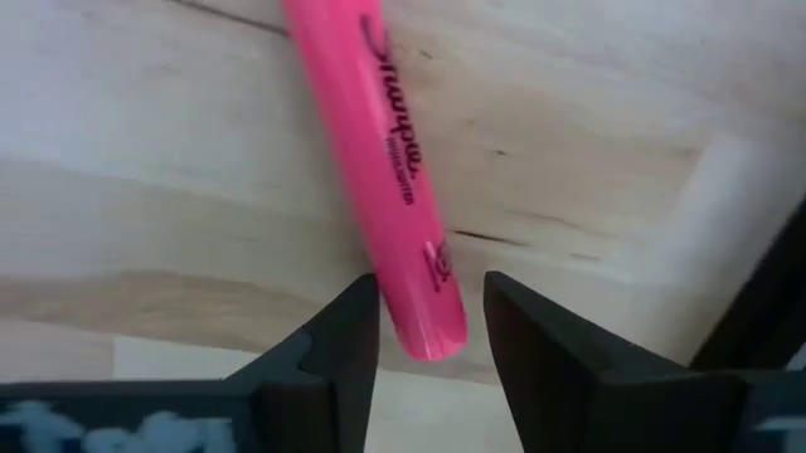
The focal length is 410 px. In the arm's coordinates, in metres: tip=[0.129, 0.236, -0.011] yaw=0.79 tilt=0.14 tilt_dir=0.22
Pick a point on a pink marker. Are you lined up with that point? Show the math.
Pink marker: at (336, 25)
Going straight down, the gripper lands at: (440, 293)
Offset right in the picture ≈ -0.022 m
Offset up in the picture ≈ 0.064 m
Picture right, in the arm's axes = (cos(yaw), sin(yaw)) = (cos(0.79), sin(0.79)) = (0.704, 0.710)
Picture up, in the arm's axes = (-sin(yaw), cos(yaw)) = (-0.710, 0.704)
Move = offset right × picture right + offset up × picture up = -0.022 × (0.704, 0.710) + 0.064 × (-0.710, 0.704) = (-0.061, 0.029) m
Goal = tip + move = (0.129, 0.236) + (-0.061, 0.029) = (0.068, 0.265) m
Length of the move = √((-0.061)² + 0.029²) = 0.068 m
Lined up (within 0.02 m)? 0.068 ≥ 0.02, so no
